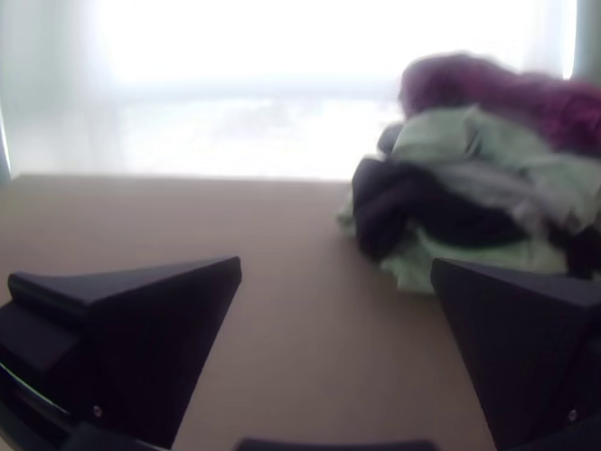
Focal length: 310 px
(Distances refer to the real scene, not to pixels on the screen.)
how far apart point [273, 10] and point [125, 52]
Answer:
roughly 338 mm
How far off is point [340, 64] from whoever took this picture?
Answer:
roughly 508 mm
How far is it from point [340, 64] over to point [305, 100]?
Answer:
roughly 95 mm
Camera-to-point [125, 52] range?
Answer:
roughly 513 mm
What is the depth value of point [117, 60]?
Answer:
roughly 522 mm
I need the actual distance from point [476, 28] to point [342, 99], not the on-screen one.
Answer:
roughly 311 mm
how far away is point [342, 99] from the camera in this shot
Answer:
roughly 545 mm
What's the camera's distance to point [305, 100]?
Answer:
roughly 553 mm
